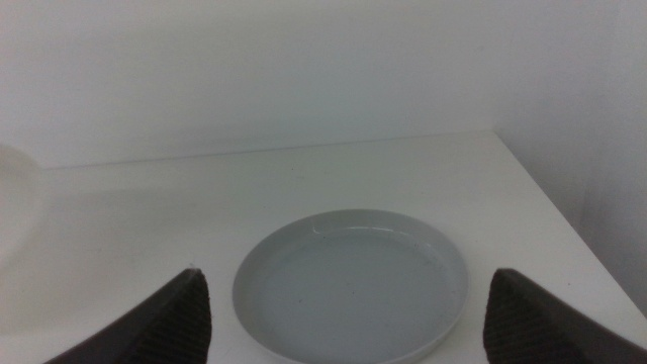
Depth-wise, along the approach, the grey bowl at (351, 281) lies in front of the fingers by 0.227 metres.
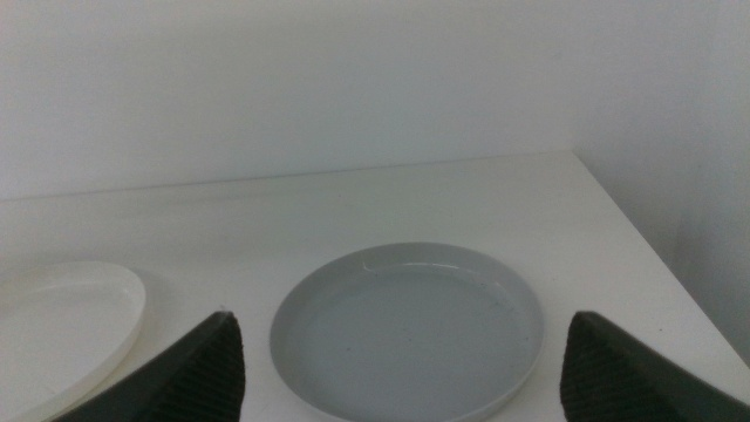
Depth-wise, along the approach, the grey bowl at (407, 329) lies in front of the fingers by 0.223 metres.
